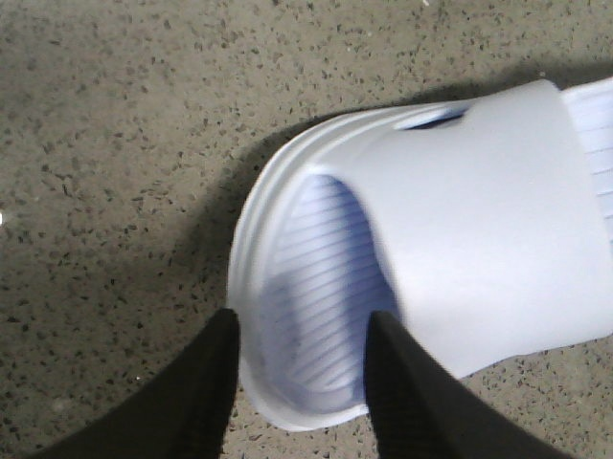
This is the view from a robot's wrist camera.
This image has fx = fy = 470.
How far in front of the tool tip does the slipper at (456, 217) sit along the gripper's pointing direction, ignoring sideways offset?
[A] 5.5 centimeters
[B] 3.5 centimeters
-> [B]
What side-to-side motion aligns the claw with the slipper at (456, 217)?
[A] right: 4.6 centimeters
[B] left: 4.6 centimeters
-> [A]
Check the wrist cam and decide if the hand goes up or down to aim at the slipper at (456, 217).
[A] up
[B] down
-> [A]
